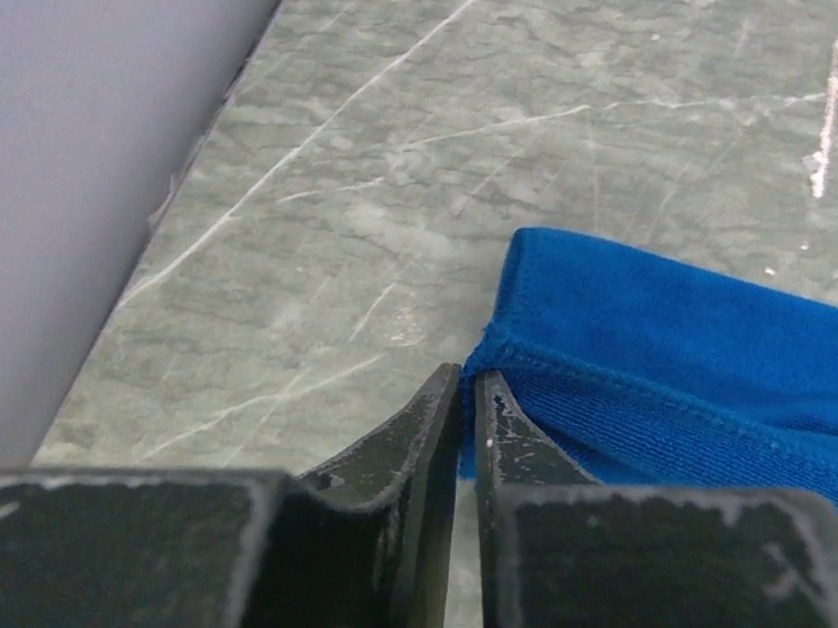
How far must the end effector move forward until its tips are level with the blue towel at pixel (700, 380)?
~1.8 inches.
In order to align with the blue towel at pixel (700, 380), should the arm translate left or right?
Right.
